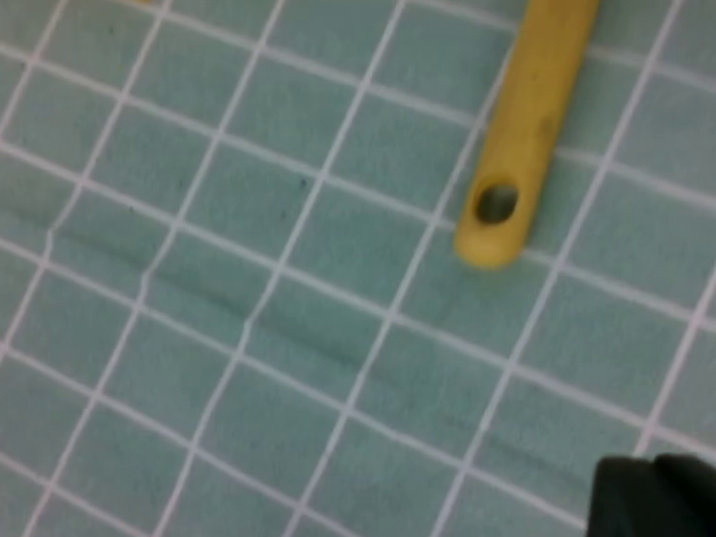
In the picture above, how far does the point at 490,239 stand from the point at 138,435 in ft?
0.51

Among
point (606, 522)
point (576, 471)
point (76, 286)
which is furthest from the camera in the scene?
point (76, 286)

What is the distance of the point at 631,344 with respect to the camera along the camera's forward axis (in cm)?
28.1

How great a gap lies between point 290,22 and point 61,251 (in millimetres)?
134

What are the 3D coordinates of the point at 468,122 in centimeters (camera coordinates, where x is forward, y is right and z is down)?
(31.0, 4.1, -5.5)

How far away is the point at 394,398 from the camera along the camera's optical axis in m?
0.30

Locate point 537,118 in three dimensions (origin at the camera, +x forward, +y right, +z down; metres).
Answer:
(0.284, 0.061, -0.051)

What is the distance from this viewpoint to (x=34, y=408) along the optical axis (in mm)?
332

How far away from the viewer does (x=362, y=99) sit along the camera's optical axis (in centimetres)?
32.2

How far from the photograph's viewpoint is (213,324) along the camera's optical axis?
319mm

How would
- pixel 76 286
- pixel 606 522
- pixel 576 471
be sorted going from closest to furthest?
pixel 606 522
pixel 576 471
pixel 76 286

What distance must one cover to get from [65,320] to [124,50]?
0.12 m

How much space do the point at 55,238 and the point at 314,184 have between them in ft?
0.38

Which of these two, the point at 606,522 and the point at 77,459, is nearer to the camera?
the point at 606,522

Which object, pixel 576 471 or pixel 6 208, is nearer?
pixel 576 471

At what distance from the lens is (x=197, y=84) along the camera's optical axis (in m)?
0.34

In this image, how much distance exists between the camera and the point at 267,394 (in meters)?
0.31

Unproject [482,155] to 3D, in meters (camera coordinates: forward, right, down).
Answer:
(0.290, 0.043, -0.039)

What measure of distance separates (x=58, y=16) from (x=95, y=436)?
0.18 m

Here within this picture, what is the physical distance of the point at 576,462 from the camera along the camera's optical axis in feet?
0.92

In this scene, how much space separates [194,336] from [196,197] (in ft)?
0.19

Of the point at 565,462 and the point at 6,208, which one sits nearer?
the point at 565,462

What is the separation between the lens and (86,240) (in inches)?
13.34
